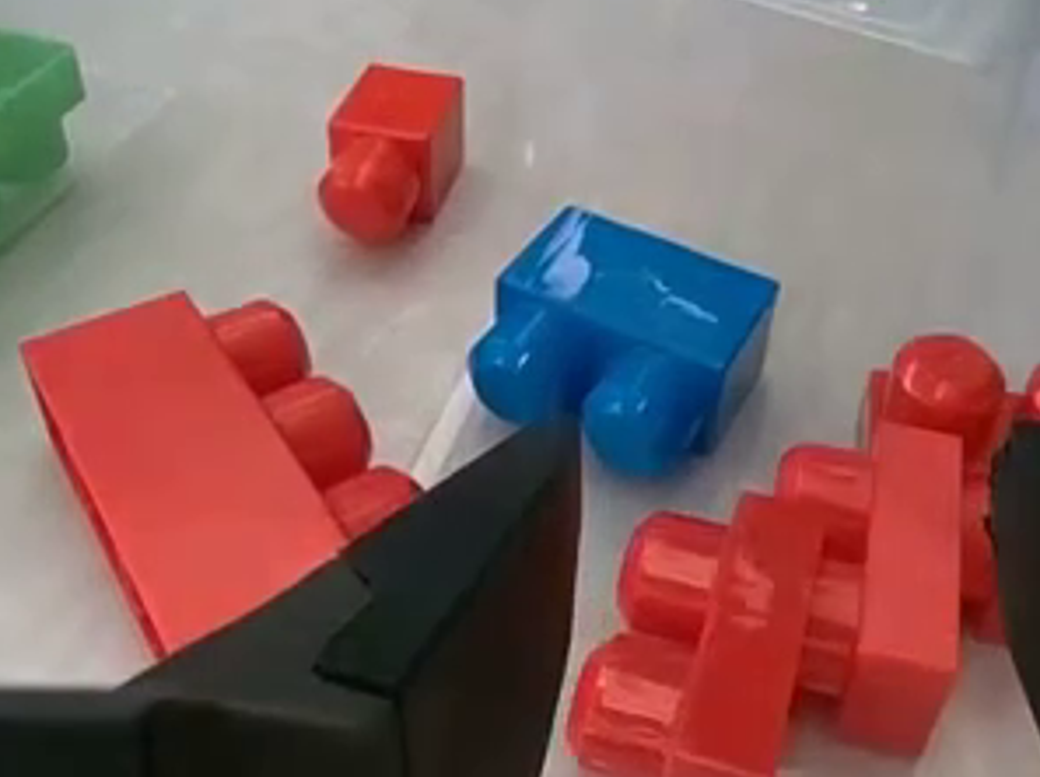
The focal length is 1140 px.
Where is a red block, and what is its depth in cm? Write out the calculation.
Position in the image: (397, 124)
Edges: (329, 146), (457, 167)
Size in pixels = sqrt((457 - 329)^2 + (167 - 146)^2) = 130 px
Physical size ≈ 3.9 cm
Depth = focal length * physical size / size in pixels = 1140 * 3.9 / 130 = 34.2 cm
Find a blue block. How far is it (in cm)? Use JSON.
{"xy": [621, 341], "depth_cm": 28.0}
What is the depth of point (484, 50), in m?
0.445
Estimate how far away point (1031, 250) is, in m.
0.379
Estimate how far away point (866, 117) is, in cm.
43.5
